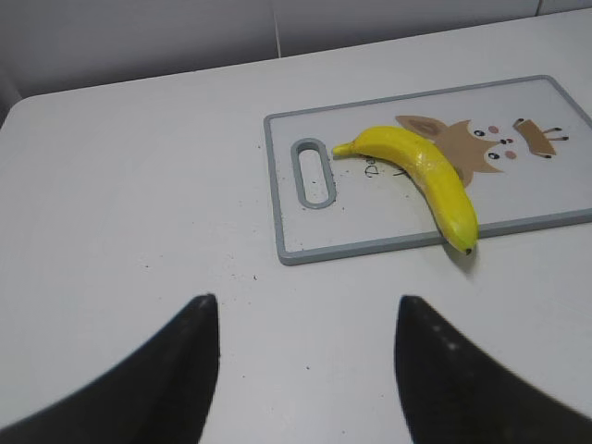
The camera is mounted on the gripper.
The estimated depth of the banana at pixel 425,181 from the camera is 17.4 in.
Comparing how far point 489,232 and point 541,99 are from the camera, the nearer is point 489,232.
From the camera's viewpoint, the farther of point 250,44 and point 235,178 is point 250,44.
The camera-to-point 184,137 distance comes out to 22.6 in.
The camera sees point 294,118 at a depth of 22.4 in.
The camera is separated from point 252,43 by 27.2 in.
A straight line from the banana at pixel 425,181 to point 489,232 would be 2.9 in long.
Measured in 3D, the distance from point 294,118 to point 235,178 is 4.6 in.
